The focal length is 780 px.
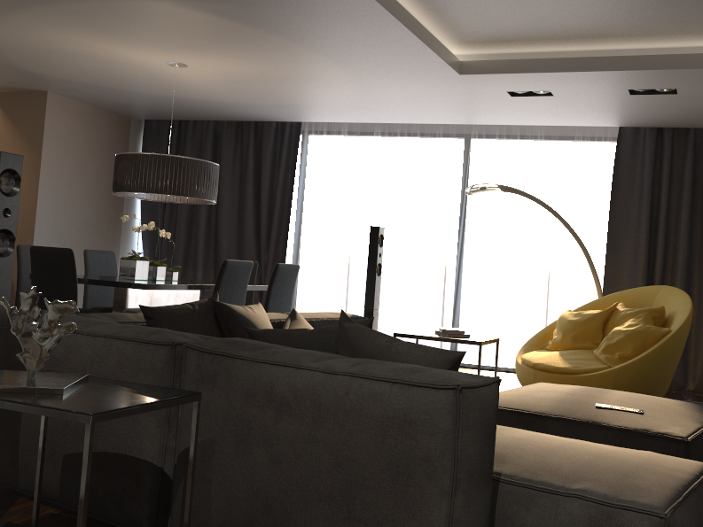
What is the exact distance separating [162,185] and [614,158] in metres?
4.23

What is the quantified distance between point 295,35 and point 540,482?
3.81m

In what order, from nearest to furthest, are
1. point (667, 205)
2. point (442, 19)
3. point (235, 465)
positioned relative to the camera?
point (235, 465) → point (442, 19) → point (667, 205)

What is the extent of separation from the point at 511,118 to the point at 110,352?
210 inches

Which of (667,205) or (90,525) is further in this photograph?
(667,205)

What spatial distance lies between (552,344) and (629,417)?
2860 mm

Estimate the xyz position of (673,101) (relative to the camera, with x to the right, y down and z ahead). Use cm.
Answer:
(261, -131, 610)

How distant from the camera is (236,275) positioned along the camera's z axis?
561 centimetres

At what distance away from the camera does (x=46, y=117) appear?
793 centimetres

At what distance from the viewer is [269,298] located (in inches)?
241

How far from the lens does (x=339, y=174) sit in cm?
874

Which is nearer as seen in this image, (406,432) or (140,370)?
(406,432)

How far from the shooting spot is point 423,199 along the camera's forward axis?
8396 mm

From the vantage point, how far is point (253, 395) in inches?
95.9

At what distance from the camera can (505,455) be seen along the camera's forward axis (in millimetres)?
2452

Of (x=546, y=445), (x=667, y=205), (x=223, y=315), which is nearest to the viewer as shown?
(x=546, y=445)

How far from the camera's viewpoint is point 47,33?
5.75m

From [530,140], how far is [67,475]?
6.27 meters

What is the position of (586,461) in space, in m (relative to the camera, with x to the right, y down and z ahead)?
(0.73, 0.62, 2.41)

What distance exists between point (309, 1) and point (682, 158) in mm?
4388

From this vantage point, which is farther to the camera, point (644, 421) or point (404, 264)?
point (404, 264)

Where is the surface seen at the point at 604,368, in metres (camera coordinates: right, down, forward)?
(1.74, 0.73, 5.29)

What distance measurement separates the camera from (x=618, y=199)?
7.40 m
